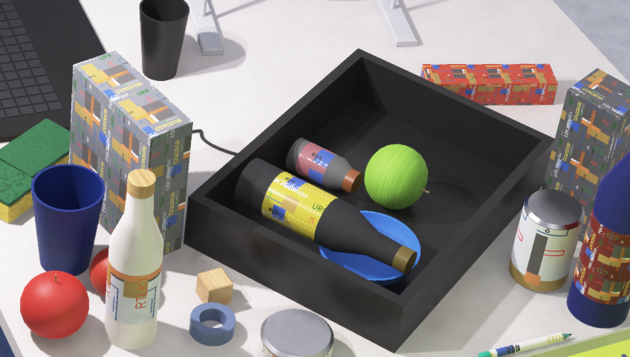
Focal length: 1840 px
Let me check the distance from the box near x=589, y=138 to the bottle near x=316, y=215. Roughly is fine. Around 0.4 metres, point to point.
Say the depth of the can near x=546, y=240. Roughly is fine. Close to 2.2 metres.
What's the distance from my viewpoint to the bottle near x=316, y=215? Roughly is fine. 2.2 metres, roughly.
Estimate how far the point at x=489, y=236 lies from the can near x=546, y=240 in the physical scene. Roughly is fine. About 0.1 metres, straight-line.
how far away is the box near x=589, y=138 from the camera in this shot
Roughly is fine. Estimated at 2.3 metres.
How far apart, point to point, are the point at x=619, y=146 and the point at x=192, y=170? Roughly is fine. ~0.5 metres
How distant is the point at x=429, y=313 from the point at x=206, y=127? Roughly is fine. That's roughly 0.4 metres.
I want to know how far the point at x=429, y=313 is from the camera. Roughly is fine. Close to 2.2 metres.
